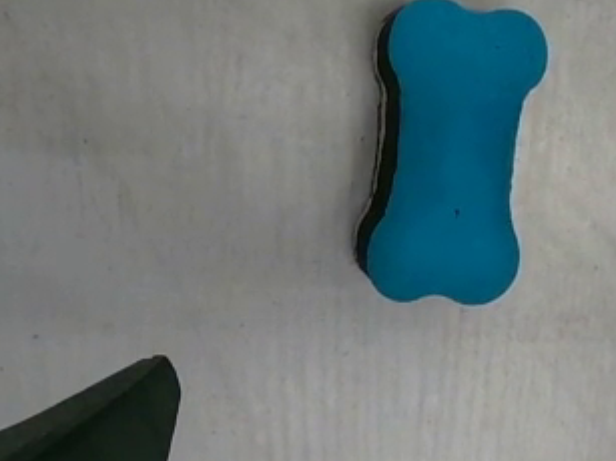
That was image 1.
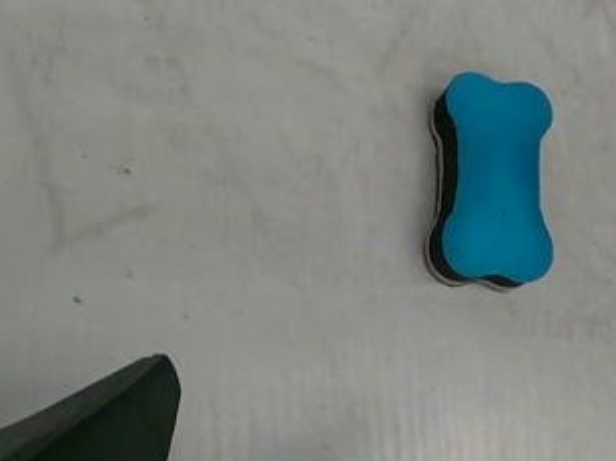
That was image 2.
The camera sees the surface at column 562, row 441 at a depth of 25.7 centimeters.
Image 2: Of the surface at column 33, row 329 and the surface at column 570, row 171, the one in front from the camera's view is the surface at column 33, row 329.
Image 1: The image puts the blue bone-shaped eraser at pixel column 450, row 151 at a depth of 18.6 centimeters.
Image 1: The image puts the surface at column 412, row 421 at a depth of 21.7 centimeters.
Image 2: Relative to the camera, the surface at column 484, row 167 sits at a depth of 25.8 centimeters.
